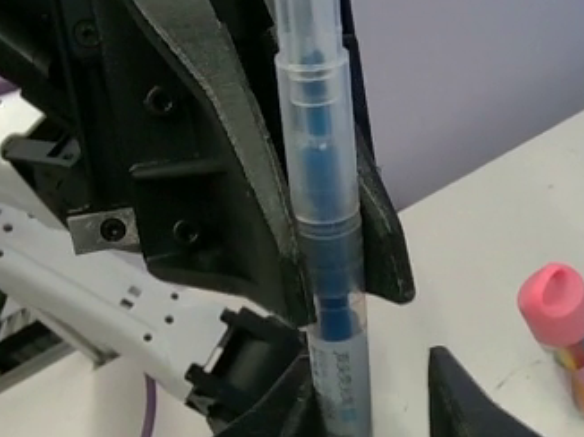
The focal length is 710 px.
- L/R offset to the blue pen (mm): left: 8
